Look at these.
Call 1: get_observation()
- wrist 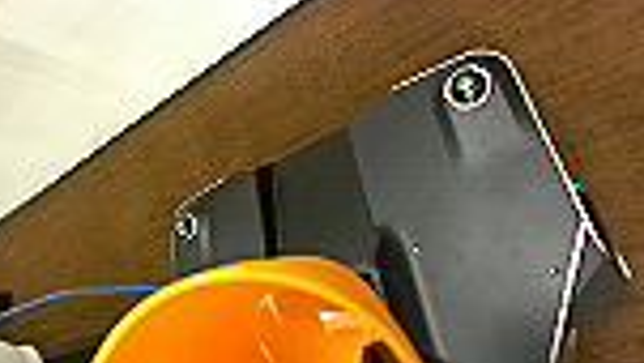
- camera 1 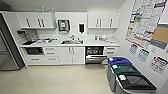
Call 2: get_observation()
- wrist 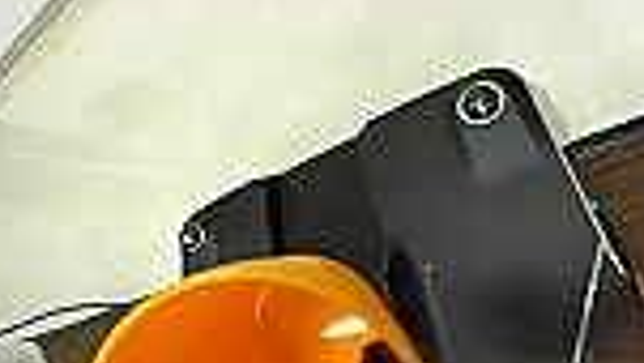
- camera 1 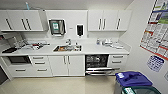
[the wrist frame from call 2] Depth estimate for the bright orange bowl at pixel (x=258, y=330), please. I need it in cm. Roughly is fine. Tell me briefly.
It's 16 centimeters away.
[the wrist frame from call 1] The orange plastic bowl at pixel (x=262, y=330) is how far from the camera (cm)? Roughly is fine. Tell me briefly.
15 centimeters or so.
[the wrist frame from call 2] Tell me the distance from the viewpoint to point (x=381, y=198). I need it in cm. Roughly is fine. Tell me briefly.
51 centimeters, roughly.
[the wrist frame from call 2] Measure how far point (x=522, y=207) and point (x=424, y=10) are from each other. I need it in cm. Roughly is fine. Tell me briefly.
Approximately 54 centimeters.
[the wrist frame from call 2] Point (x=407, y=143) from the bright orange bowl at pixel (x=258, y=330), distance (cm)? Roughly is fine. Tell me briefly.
The distance is about 39 centimeters.
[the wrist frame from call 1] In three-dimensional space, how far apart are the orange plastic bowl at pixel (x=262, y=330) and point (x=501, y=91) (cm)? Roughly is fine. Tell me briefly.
Estimated: 42 centimeters.
